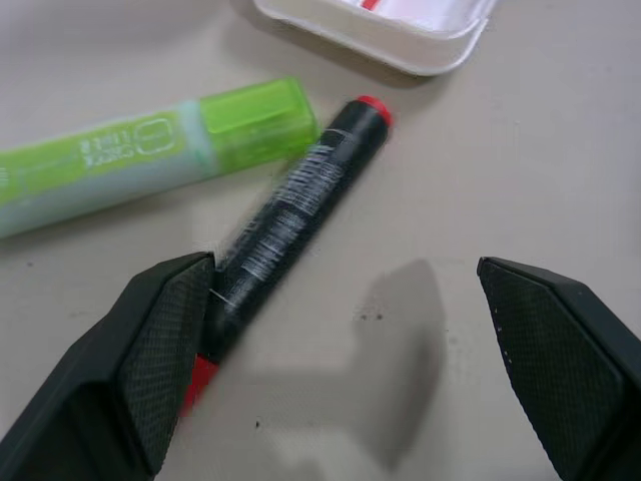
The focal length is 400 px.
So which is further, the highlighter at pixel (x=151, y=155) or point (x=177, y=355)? The highlighter at pixel (x=151, y=155)
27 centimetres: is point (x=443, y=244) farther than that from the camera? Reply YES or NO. NO
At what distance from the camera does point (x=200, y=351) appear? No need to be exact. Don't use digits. Ten centimetres
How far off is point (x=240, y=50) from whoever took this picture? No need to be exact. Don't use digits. Fourteen centimetres
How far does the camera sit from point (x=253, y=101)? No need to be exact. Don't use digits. Twelve centimetres
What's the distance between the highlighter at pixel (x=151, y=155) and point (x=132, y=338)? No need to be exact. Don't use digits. Seven centimetres
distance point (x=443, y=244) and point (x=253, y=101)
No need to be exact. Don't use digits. Seven centimetres
